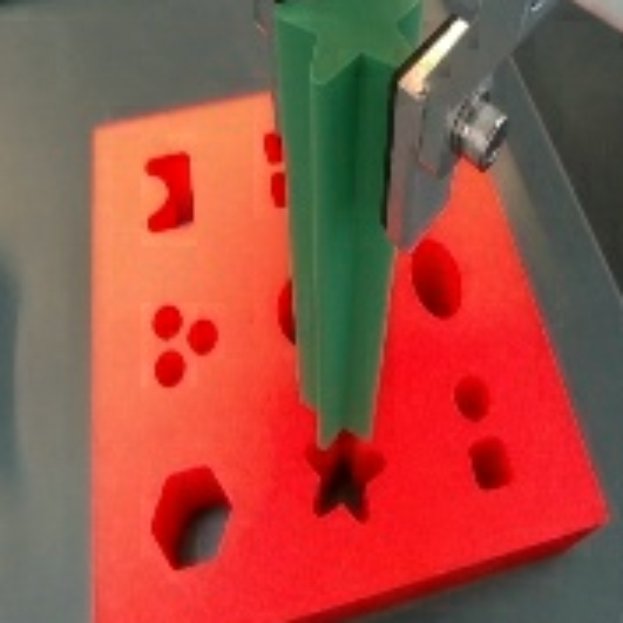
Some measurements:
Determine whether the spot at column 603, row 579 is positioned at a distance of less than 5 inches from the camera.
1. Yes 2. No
2. No
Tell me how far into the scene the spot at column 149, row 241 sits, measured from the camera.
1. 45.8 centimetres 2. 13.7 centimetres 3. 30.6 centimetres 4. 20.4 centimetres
3. 30.6 centimetres
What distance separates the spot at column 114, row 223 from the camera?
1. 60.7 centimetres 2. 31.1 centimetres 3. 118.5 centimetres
2. 31.1 centimetres
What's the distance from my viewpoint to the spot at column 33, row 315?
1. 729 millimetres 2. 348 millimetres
2. 348 millimetres
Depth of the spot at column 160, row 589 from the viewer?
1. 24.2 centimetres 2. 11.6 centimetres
1. 24.2 centimetres
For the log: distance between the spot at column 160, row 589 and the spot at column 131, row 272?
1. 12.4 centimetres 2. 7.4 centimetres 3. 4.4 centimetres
1. 12.4 centimetres
